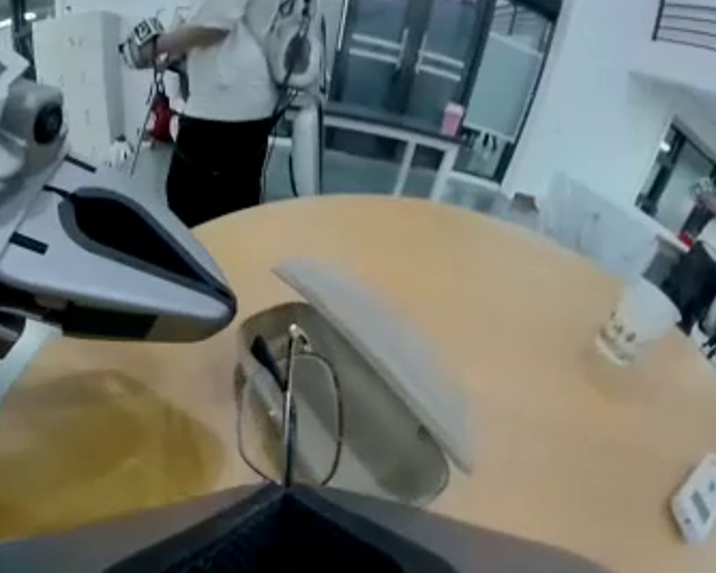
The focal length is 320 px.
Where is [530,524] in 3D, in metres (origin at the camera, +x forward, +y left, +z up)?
(0.178, -0.123, -0.151)

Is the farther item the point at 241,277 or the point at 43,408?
the point at 241,277

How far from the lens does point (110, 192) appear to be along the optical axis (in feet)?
0.409

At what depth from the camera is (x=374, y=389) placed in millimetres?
200

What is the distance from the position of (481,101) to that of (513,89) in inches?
17.59

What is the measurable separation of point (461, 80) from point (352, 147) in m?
1.593

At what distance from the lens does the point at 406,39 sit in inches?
135.17

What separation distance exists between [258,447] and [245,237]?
0.843ft

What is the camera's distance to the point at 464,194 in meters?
3.858

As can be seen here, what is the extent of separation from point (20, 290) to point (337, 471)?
18.1 cm

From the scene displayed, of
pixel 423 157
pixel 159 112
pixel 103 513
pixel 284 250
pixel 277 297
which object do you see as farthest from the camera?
pixel 423 157

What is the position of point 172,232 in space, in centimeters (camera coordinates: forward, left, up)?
(14.6, 9.2, 2.9)

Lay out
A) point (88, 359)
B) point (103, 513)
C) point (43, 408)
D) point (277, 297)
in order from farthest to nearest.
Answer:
1. point (277, 297)
2. point (88, 359)
3. point (43, 408)
4. point (103, 513)

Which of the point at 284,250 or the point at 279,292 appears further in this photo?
the point at 284,250

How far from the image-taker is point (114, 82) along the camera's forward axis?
2.782 metres

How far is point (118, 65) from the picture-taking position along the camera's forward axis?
276.2 cm

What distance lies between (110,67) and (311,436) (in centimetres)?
440.4

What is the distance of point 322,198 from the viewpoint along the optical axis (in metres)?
0.504

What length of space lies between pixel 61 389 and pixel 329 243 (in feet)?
1.029

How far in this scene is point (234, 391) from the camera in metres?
0.201

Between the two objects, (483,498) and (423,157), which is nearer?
(483,498)

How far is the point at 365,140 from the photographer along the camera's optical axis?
12.581 feet

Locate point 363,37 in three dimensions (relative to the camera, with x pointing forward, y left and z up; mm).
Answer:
(3388, -179, 2864)
